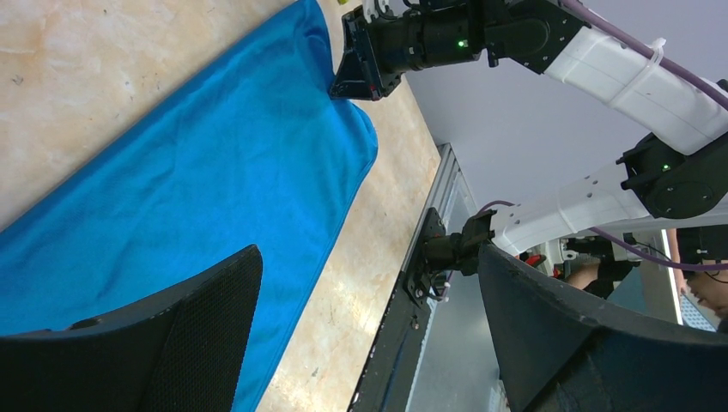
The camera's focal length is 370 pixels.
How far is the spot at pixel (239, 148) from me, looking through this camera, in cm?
37
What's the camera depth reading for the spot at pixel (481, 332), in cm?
86
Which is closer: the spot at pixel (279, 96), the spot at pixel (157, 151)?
spot at pixel (157, 151)
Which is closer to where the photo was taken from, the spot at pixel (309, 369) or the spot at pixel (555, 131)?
spot at pixel (309, 369)
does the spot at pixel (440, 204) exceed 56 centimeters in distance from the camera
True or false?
True.
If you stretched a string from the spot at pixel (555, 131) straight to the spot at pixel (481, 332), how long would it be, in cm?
48
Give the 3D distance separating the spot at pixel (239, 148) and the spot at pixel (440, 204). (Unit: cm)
50
